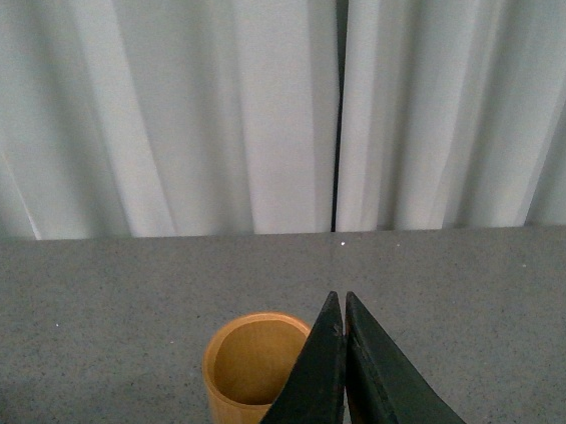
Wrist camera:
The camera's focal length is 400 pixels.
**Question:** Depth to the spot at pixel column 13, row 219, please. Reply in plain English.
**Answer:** Relative to the camera, the spot at pixel column 13, row 219 sits at a depth of 65.1 centimetres.

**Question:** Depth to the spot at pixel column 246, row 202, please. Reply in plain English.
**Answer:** Relative to the camera, the spot at pixel column 246, row 202 sits at a depth of 64.0 centimetres.

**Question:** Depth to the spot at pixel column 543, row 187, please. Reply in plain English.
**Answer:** Relative to the camera, the spot at pixel column 543, row 187 sits at a depth of 63.4 centimetres.

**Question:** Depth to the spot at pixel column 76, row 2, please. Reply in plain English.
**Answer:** Relative to the camera, the spot at pixel column 76, row 2 sits at a depth of 47.3 centimetres.

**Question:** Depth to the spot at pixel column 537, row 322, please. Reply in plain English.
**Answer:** Relative to the camera, the spot at pixel column 537, row 322 sits at a depth of 45.2 centimetres.

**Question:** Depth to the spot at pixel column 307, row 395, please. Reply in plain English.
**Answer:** Relative to the camera, the spot at pixel column 307, row 395 sits at a depth of 6.6 centimetres.

